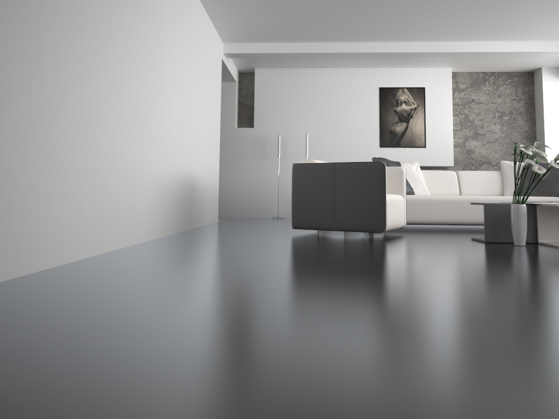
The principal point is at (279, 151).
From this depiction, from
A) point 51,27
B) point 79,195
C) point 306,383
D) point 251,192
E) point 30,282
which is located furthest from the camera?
point 251,192

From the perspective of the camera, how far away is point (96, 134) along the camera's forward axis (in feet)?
8.97

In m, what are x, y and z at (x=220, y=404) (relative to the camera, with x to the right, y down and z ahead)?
(-0.10, 0.42, 0.80)

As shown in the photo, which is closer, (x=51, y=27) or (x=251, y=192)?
(x=51, y=27)

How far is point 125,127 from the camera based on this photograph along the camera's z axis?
3.17m

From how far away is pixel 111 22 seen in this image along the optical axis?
2.92 meters

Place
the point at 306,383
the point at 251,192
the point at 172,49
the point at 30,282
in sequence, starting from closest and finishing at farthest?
the point at 306,383 < the point at 30,282 < the point at 172,49 < the point at 251,192

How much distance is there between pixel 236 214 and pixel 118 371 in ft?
22.9

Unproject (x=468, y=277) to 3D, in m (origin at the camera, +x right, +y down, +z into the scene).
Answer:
(0.83, 0.56, 2.12)

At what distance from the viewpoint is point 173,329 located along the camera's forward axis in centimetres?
124

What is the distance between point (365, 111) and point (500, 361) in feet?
23.2

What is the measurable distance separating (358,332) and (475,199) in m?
4.55

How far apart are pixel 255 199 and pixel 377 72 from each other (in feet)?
9.57

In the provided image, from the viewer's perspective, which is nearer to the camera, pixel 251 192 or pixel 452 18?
pixel 452 18

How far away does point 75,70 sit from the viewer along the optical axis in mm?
2474

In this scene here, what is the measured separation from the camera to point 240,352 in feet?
3.50

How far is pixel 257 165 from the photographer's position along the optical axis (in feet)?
26.1

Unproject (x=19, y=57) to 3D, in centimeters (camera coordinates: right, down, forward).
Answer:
(-108, -39, 200)

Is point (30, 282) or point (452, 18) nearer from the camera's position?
point (30, 282)

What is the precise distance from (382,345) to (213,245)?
7.77 feet

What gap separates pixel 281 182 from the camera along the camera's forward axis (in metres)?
7.91

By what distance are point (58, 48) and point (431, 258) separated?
2.28 metres

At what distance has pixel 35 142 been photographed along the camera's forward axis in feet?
6.95
